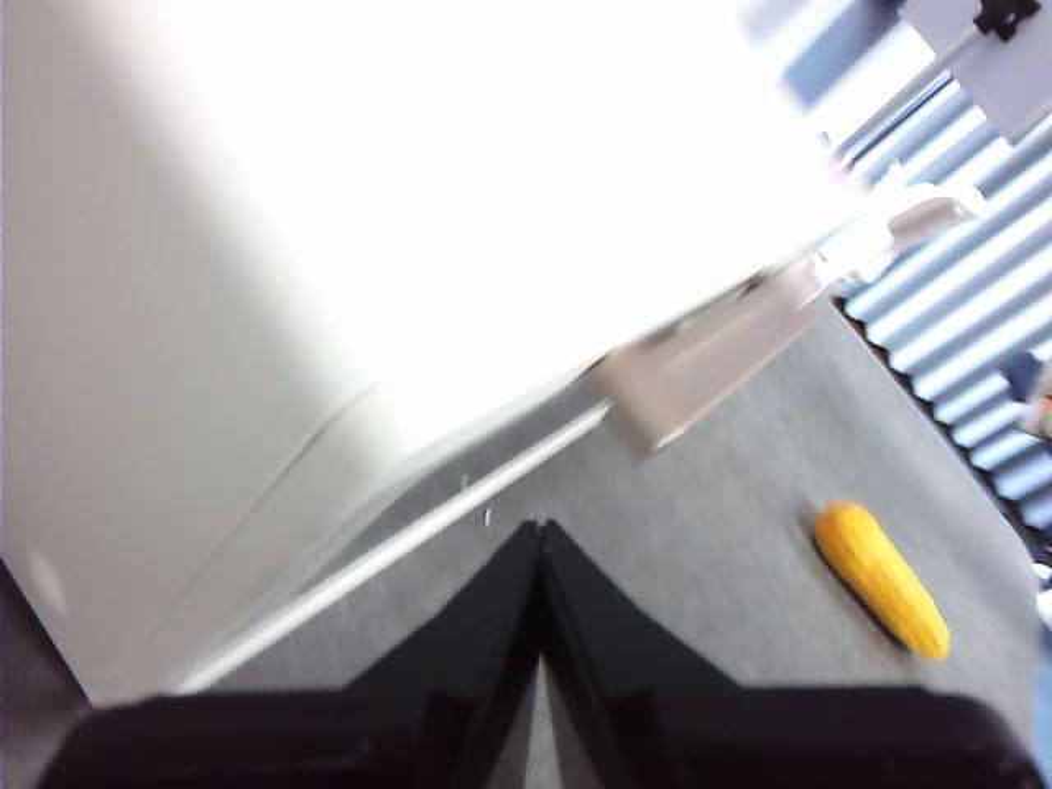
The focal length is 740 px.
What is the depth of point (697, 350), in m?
0.219
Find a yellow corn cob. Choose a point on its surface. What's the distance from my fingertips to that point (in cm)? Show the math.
Where the fingertips would meet: at (544, 574), depth ~ 12.3 cm
Yellow corn cob: at (883, 576), depth ~ 55.0 cm
Forward = object depth - fingertip depth = 55.0 - 12.3 = 42.7 cm
Right of the fingertips ~ 25.2 cm
Down from the fingertips ~ 10.3 cm
Straight-line distance = sqrt(forward**2 + right**2 + down**2) = sqrt(42.7**2 + 25.2**2 + 10.3**2) = 50.6 cm
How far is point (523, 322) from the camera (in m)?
0.142
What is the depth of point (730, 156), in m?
0.269
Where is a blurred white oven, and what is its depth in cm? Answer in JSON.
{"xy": [331, 199], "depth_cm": 12.6}
